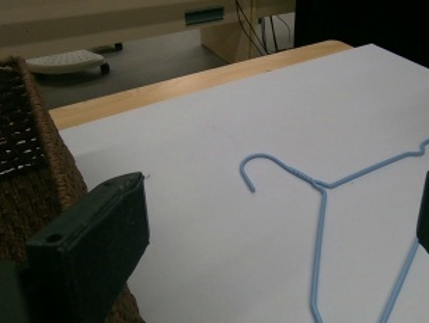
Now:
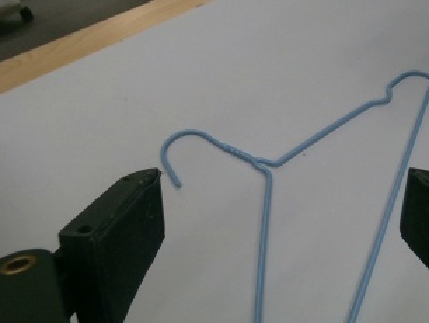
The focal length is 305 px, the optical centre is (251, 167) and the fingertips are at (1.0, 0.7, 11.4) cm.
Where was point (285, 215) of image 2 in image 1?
[336, 223]
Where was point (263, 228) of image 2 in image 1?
[318, 230]
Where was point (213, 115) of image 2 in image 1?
[281, 146]
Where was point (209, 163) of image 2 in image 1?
[277, 179]
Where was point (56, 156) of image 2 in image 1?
[159, 159]
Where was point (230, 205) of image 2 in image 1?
[293, 210]
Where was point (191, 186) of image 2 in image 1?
[262, 192]
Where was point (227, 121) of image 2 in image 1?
[292, 152]
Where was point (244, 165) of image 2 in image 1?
[305, 183]
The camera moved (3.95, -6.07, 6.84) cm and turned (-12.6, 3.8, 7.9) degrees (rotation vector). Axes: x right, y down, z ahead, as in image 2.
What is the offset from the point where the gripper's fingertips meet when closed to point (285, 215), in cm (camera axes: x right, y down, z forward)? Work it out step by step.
Same point in image 1: (336, 223)
Lens distortion: small
Corrected for the turn = (336, 223) rotated by (12.6, -3.8, -7.9) degrees = (316, 145)
Parallax in y = 145 - 215 = -70 px
Pixels from centre = 145 - 167 = -22 px
Depth = (focal length · move down - pixels from centre · move ahead) / parallax = (305 · (-6.07) - (-22) · 6.84) / (-70) = (-1851.35 - (-150.48)) / (-70) = -1700.87 / (-70) = 24.3 cm
Right of the camera = (x - centre x) · depth / focal length = (285 - 251) · 24.3 / 305 = 2.7 cm
Down from the camera = (y - centre y) · depth / focal length = (215 - 167) · 24.3 / 305 = 3.8 cm
Offset = (right, down, depth) - fingertips = (2.7, 3.8, 24.3) - (1.0, 0.7, 11.4) = (1.7, 3.1, 12.9) cm
If I closed now, would that point be between the fingertips? no
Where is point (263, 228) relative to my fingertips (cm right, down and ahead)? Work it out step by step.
Same point in image 1: (318, 230)
Lens distortion: small
Corrected for the turn = (318, 230) rotated by (12.6, -3.8, -7.9) degrees = (299, 154)
Parallax in y = 154 - 228 = -74 px
Pixels from centre = 154 - 167 = -13 px
Depth = (focal length · move down - pixels from centre · move ahead) / parallax = (305 · (-6.07) - (-13) · 6.84) / (-74) = (-1851.35 - (-88.92)) / (-74) = -1762.43 / (-74) = 23.8 cm
Right of the camera = (x - centre x) · depth / focal length = (263 - 251) · 23.8 / 305 = 0.9 cm
Down from the camera = (y - centre y) · depth / focal length = (228 - 167) · 23.8 / 305 = 4.8 cm
Offset = (right, down, depth) - fingertips = (0.9, 4.8, 23.8) - (1.0, 0.7, 11.4) = (-0.1, 4.1, 12.4) cm
If I closed now, would that point be between the fingertips? no
